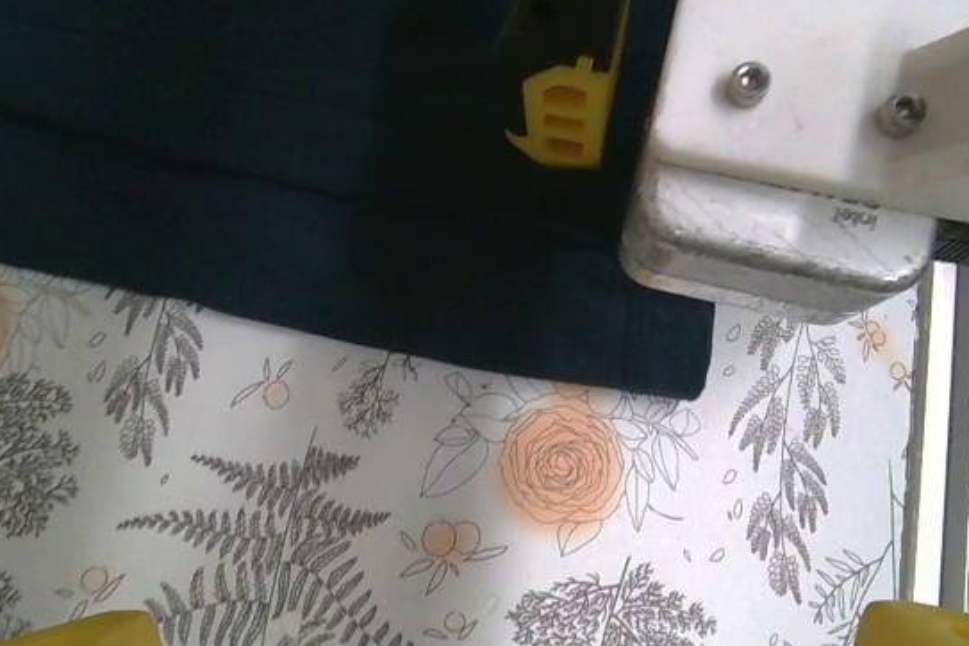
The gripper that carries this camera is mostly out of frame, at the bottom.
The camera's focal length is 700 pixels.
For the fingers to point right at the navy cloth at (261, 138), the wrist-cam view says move up.
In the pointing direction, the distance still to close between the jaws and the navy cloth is 17 centimeters.
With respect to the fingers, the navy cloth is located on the left.
